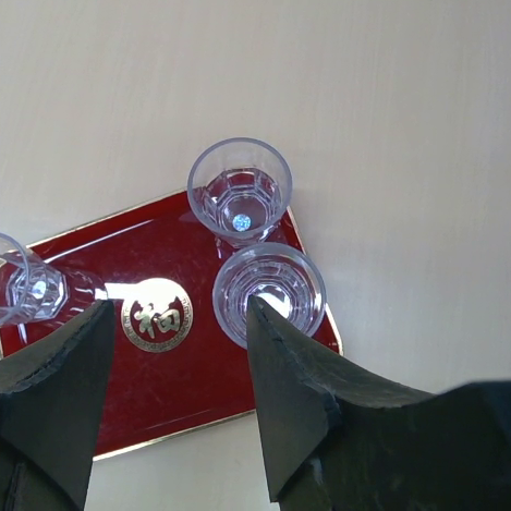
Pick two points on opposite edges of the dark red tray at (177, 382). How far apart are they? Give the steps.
True span: about 16.9 cm
Edge pixels: (119, 213), (189, 429)
Span in pixels = sqrt((189 - 119)^2 + (429 - 213)^2) = 227 px
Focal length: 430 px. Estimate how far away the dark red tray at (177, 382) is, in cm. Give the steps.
Distance from the camera = focal length * true span / span in pixels = 430 * 16.9 / 227 = 32.0 cm
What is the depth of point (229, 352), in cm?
31.1
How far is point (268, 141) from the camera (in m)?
0.34
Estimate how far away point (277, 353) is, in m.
0.09
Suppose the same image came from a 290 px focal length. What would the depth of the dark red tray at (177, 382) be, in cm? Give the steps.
Distance from the camera = focal length * true span / span in pixels = 290 * 16.9 / 227 = 21.6 cm
